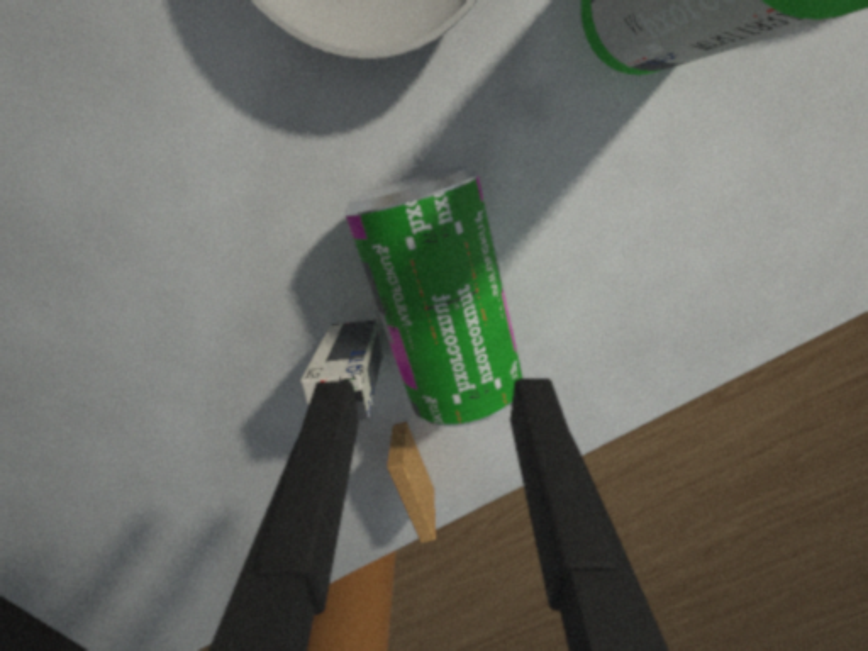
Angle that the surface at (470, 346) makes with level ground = 17°
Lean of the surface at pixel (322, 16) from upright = 52°
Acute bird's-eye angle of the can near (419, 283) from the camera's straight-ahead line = 14°
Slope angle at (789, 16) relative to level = 90°
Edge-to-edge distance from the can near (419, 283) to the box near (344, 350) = 0.01 meters
